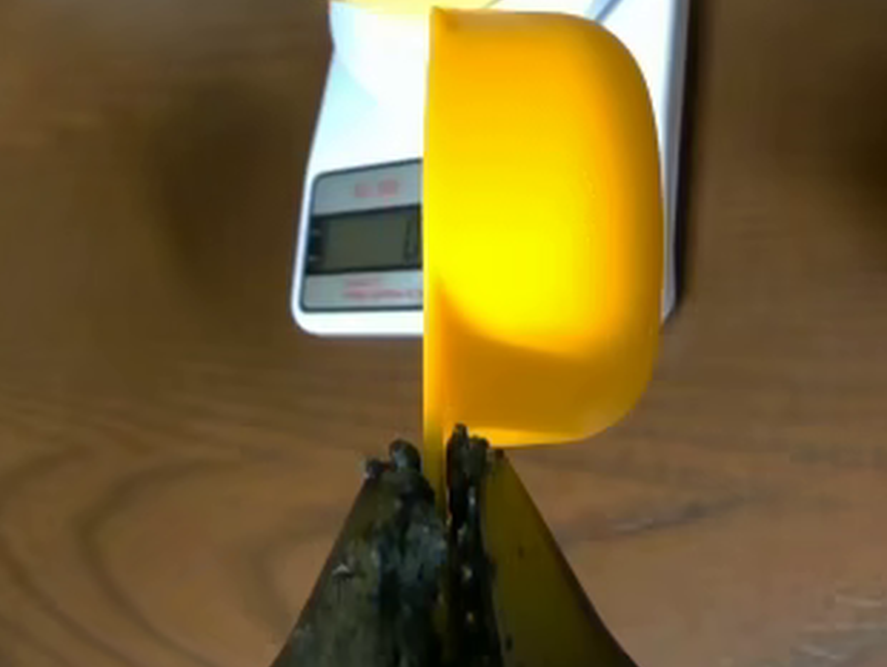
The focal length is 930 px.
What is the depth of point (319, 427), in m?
0.348
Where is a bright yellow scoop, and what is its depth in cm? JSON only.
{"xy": [542, 138], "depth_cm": 10.2}
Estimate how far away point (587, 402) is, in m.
0.100
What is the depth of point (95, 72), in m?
0.571
